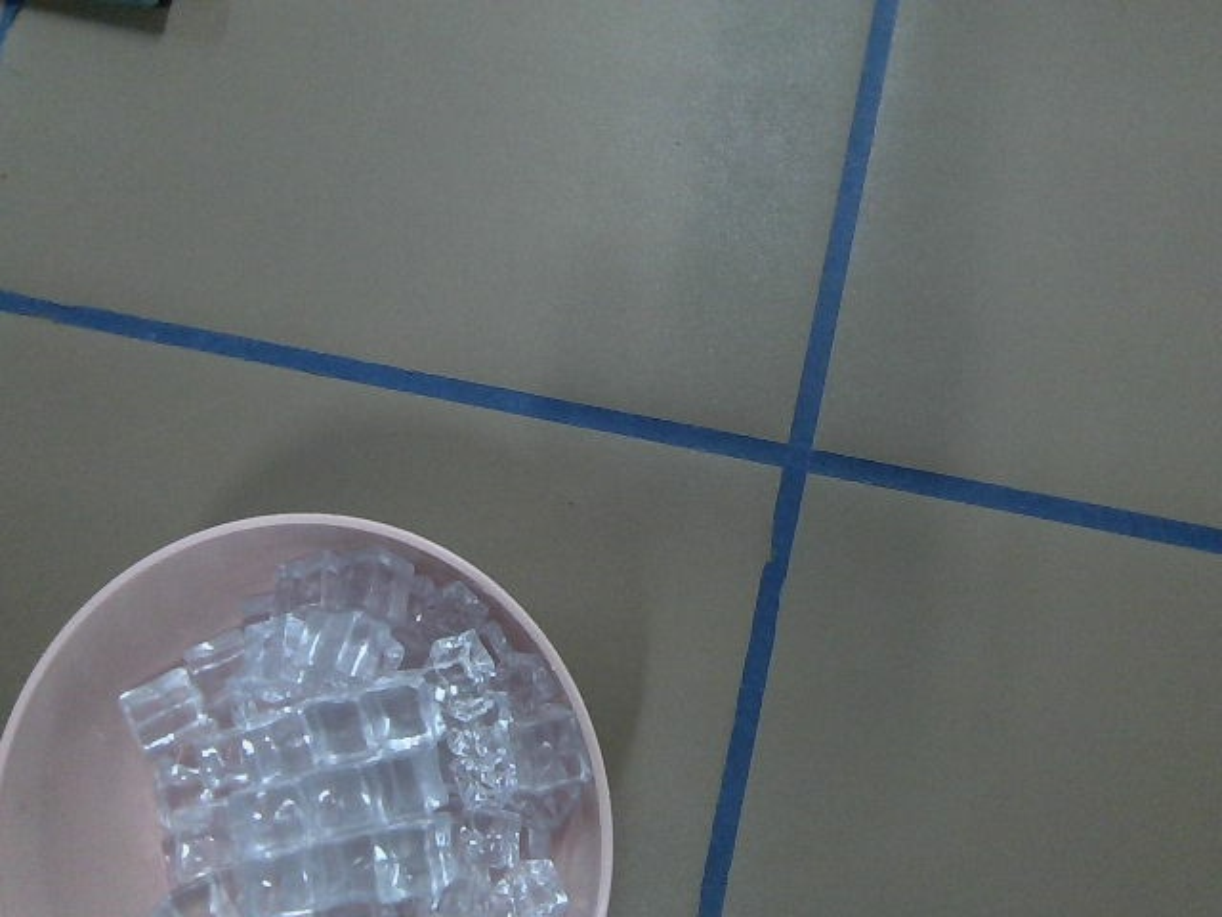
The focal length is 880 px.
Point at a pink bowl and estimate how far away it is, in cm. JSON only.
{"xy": [79, 822], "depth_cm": 31.2}
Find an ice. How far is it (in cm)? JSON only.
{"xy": [163, 711], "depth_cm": 32.6}
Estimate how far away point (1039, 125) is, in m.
0.38
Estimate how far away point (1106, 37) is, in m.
0.38
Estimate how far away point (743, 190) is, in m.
0.39
